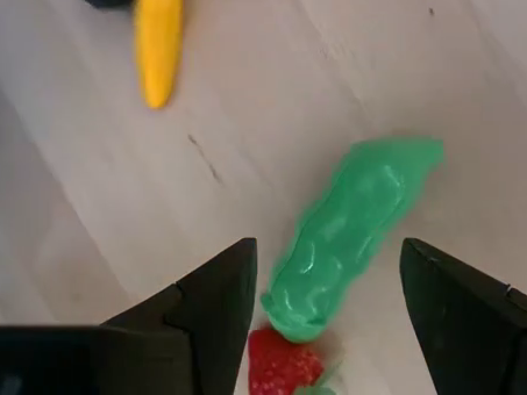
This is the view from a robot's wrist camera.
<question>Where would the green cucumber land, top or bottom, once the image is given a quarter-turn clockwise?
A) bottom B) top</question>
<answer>A)</answer>
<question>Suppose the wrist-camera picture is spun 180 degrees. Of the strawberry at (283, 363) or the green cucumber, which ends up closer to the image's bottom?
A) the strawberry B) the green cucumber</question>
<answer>B)</answer>
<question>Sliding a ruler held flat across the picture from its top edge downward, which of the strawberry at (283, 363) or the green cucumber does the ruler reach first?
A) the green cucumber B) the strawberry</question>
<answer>A)</answer>
